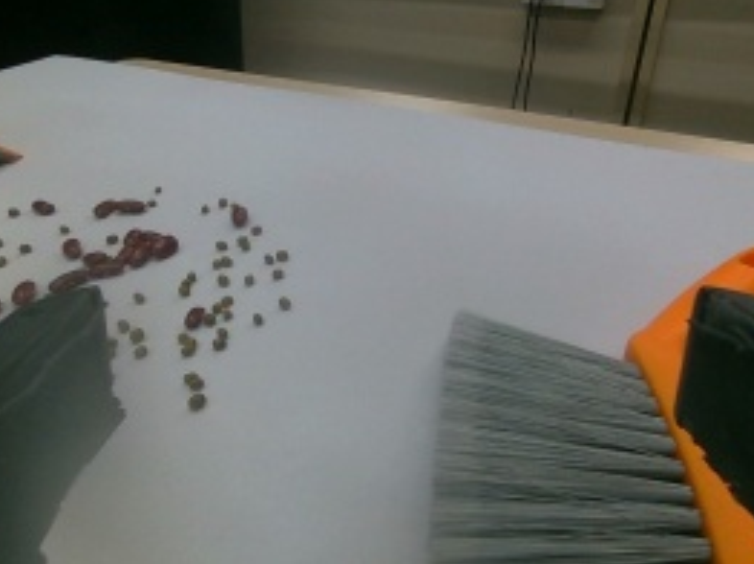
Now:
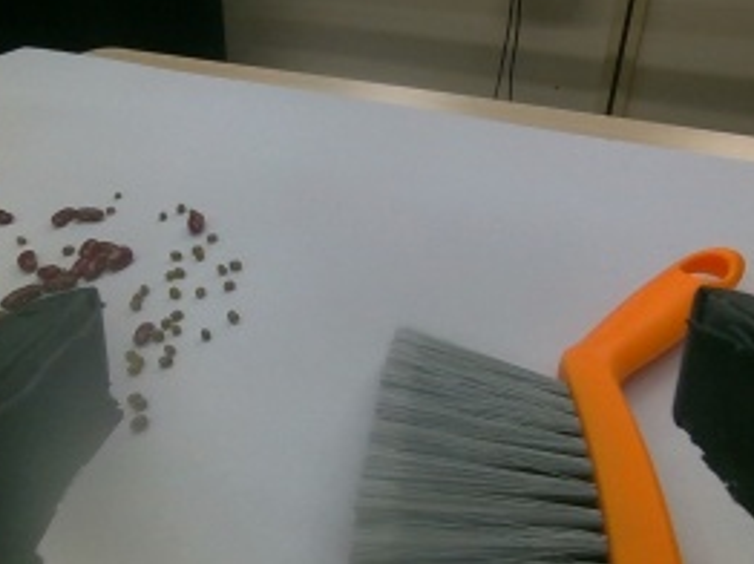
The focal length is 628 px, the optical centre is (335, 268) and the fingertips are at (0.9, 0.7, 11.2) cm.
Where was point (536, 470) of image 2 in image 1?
[619, 447]
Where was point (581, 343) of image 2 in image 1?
[648, 328]
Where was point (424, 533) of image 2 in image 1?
[508, 505]
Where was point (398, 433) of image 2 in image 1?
[470, 410]
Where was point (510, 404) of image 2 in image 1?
[582, 384]
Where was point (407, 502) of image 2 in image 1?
[486, 475]
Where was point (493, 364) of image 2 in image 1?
[559, 346]
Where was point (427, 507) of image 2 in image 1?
[508, 480]
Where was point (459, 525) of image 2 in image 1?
[543, 497]
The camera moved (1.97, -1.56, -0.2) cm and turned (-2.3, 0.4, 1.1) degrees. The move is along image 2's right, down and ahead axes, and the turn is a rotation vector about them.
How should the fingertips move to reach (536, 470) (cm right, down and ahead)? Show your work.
Match in image 1: (619, 447)
Lens distortion: small
Without the rotation = (619, 447) rotated by (2.3, -0.4, -1.1) degrees = (614, 414)
Disparity in x = 614 - 536 = 78 px
Pixels from centre = 614 - 335 = 279 px
Depth = (focal length * move right - pixels from centre * move ahead) / disparity = (628 * 1.97 - 279 * (-0.2)) / 78 = (1237.16 - (-55.8)) / 78 = 1292.96 / 78 = 16.6 cm
Right of the camera = (x - centre x) * depth / focal length = (536 - 335) * 16.6 / 628 = 5.3 cm
Down from the camera = (y - centre y) * depth / focal length = (470 - 268) * 16.6 / 628 = 5.3 cm
From the fingertips = (right, down, depth) - fingertips = (5.3, 5.3, 16.6) - (0.9, 0.7, 11.2) = (4.4, 4.6, 5.4) cm
Would the fingertips close on that exact spot? no
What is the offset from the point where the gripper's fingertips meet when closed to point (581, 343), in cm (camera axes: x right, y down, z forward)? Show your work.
Match in image 1: (648, 328)
Lens distortion: small
Without the rotation = (648, 328) rotated by (2.3, -0.4, -1.1) degrees = (643, 297)
Disparity in x = 643 - 581 = 62 px
Pixels from centre = 643 - 335 = 308 px
Depth = (focal length * move right - pixels from centre * move ahead) / disparity = (628 * 1.97 - 308 * (-0.2)) / 62 = (1237.16 - (-61.6)) / 62 = 1298.76 / 62 = 20.9 cm
Right of the camera = (x - centre x) * depth / focal length = (581 - 335) * 20.9 / 628 = 8.2 cm
Down from the camera = (y - centre y) * depth / focal length = (343 - 268) * 20.9 / 628 = 2.5 cm
From the fingertips = (right, down, depth) - fingertips = (8.2, 2.5, 20.9) - (0.9, 0.7, 11.2) = (7.3, 1.8, 9.7) cm
Would the fingertips close on that exact spot? no
